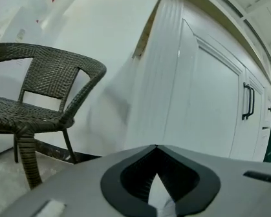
1. Work out how far the spot at (92, 27) is from the camera's viewpoint. Measure in inches. Format: JSON
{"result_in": 22.9}
2. How much distance separates the camera from the door fronts @ (210, 103), in inches? Format: JSON
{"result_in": 6.5}
3. Compare the spot at (102, 108) with the spot at (159, 9): which one is closer to the camera? Format: JSON
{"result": "spot at (159, 9)"}
4. the camera and the spot at (193, 81) more than 3 inches apart? Format: JSON
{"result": true}
5. Tell me how far into the scene the spot at (134, 10) sits, measured from the camera. Measure in inches. Format: JSON
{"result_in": 24.0}
6. What's the range from the camera to the spot at (143, 126), in inches? Format: JSON
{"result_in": 5.5}
